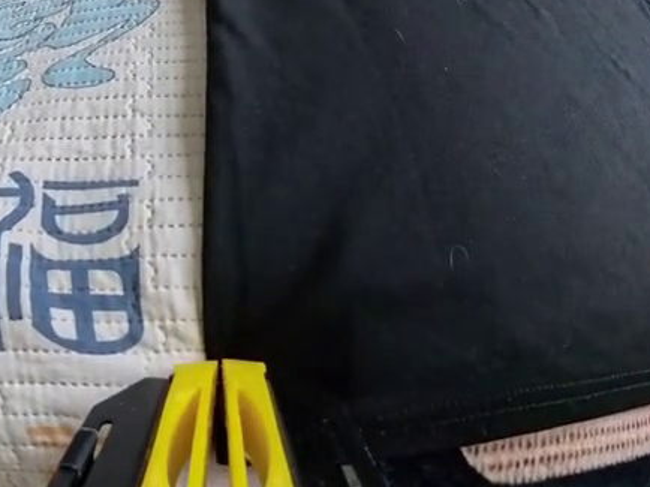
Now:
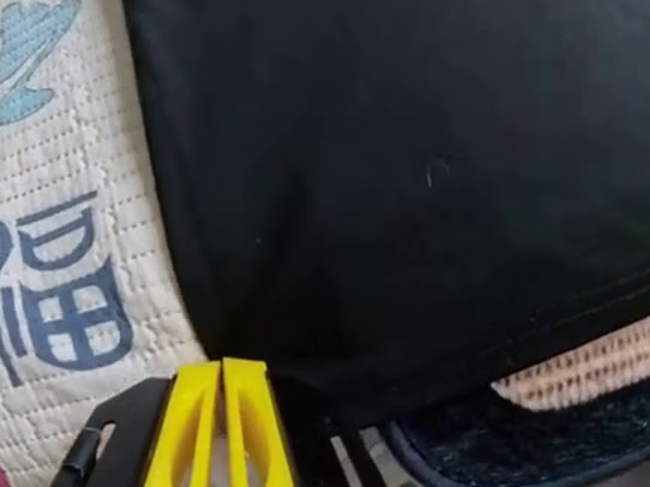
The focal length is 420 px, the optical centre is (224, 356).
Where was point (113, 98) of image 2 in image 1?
[174, 100]
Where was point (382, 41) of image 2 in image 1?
[432, 134]
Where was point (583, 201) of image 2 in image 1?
[564, 310]
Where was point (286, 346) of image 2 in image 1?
[294, 368]
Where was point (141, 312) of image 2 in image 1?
[157, 311]
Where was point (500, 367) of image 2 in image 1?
[475, 435]
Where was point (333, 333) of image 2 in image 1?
[342, 373]
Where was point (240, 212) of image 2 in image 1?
[280, 241]
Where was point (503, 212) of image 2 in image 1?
[502, 303]
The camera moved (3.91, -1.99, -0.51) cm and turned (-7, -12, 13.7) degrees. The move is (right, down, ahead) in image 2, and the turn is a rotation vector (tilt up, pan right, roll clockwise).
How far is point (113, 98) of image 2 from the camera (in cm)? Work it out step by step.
Match in image 1: (174, 100)
Lens distortion: too large to triangulate
Depth ≈ 20.0 cm
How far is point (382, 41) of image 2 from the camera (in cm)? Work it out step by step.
Match in image 1: (432, 134)
Lens distortion: too large to triangulate
Depth ≈ 15.4 cm
